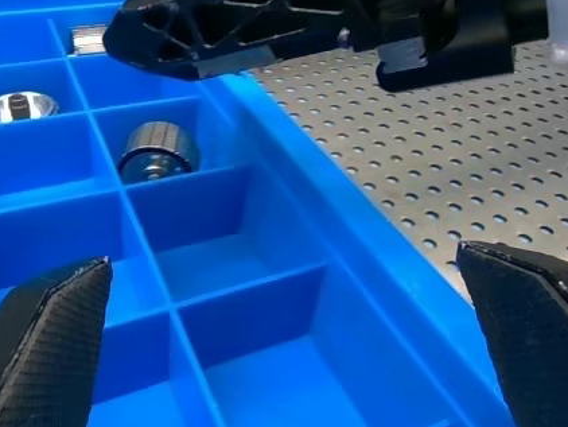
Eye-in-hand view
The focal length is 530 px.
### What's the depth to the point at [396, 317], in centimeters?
16.0 centimeters.

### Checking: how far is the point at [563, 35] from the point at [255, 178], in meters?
0.129 meters.

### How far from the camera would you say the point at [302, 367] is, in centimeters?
20.0 centimeters.

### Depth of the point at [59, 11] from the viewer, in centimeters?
25.4 centimeters.

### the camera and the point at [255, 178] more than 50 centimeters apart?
No.

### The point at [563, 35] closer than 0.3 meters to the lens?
Yes.

